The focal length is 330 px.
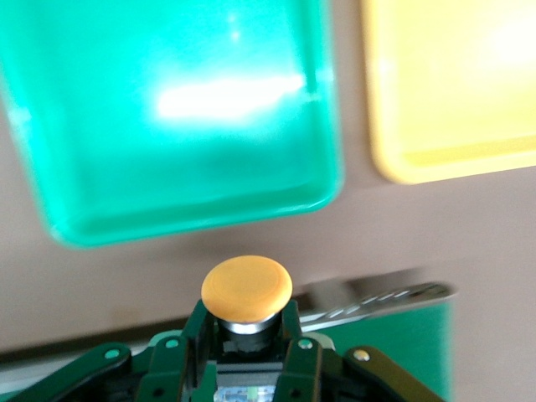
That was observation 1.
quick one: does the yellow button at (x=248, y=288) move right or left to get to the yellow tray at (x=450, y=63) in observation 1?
Right
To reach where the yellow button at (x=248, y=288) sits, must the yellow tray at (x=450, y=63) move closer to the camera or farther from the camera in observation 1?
Closer
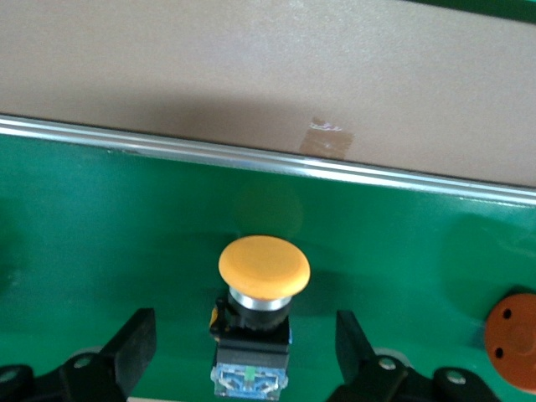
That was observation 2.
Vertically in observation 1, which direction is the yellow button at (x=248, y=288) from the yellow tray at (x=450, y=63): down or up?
Down
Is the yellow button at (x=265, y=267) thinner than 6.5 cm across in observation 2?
Yes
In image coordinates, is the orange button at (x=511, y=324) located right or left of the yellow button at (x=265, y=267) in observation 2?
Right
